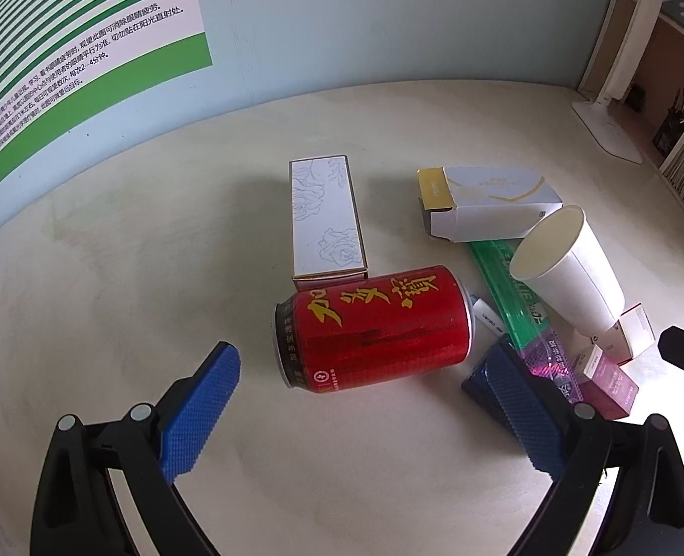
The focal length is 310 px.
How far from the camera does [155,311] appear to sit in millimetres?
228

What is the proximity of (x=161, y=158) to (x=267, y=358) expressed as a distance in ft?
0.963

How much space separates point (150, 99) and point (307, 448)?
43.6cm

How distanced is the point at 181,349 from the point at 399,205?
0.718ft

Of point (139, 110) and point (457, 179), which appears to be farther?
point (139, 110)

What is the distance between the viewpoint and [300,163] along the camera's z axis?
227 millimetres

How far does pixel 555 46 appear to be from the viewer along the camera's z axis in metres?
0.331

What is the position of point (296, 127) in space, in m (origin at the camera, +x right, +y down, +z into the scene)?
(-0.055, -0.174, 0.326)

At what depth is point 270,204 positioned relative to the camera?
27.3cm

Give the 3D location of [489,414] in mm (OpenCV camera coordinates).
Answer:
(101, 96, 182)

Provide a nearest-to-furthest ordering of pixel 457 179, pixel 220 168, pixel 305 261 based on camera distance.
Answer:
1. pixel 305 261
2. pixel 457 179
3. pixel 220 168

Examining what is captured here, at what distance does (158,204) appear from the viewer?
0.284 m

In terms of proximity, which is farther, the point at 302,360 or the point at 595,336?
the point at 595,336

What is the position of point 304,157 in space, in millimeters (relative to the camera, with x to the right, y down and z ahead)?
(-40, -124, 301)

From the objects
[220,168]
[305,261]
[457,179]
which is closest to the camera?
[305,261]

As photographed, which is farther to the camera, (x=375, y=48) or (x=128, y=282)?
(x=375, y=48)

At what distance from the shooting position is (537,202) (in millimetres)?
200

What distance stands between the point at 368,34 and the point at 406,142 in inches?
6.88

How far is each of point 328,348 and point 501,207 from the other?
16.3 centimetres

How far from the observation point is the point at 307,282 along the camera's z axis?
0.181m

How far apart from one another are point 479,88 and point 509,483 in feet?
1.619

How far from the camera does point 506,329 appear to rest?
20.0 centimetres

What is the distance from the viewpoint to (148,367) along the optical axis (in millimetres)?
207
